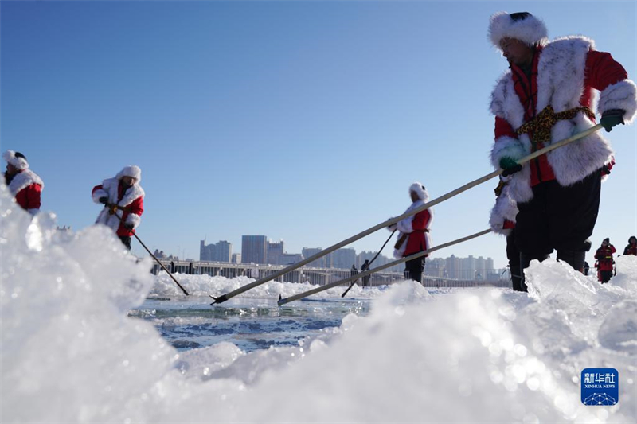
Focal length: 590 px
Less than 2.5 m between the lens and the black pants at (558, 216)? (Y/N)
N.
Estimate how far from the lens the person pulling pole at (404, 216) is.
Approx. 3.26 m.
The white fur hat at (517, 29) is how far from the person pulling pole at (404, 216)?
Approx. 1.39 m.
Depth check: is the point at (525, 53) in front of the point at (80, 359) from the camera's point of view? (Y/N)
N.
